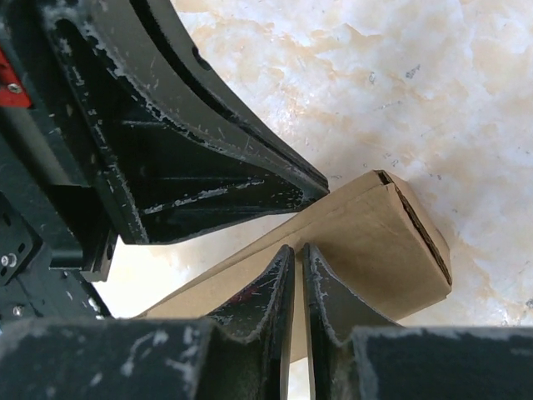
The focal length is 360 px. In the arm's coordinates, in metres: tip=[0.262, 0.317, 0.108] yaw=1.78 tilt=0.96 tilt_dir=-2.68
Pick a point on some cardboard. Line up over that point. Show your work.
Cardboard: at (369, 227)
Going straight down, the gripper lands at: (350, 239)
Gap right in the image: about 0.029 m
Gap up in the image: about 0.010 m
Image right, in the arm's axes = (cos(yaw), sin(yaw)) = (cos(1.78), sin(1.78)) = (-0.208, 0.978)
Image up, in the arm's axes = (-sin(yaw), cos(yaw)) = (-0.978, -0.208)
Move = gap right * image right + gap up * image up = 0.029 * (-0.208, 0.978) + 0.010 * (-0.978, -0.208) = (-0.016, 0.026) m
New position = tip + move = (0.262, 0.317) + (-0.016, 0.026) = (0.246, 0.343) m
Length of the move = sqrt((-0.016)^2 + 0.026^2) = 0.031 m
Lined up before moving (within 0.02 m)? 0.031 >= 0.02, so no
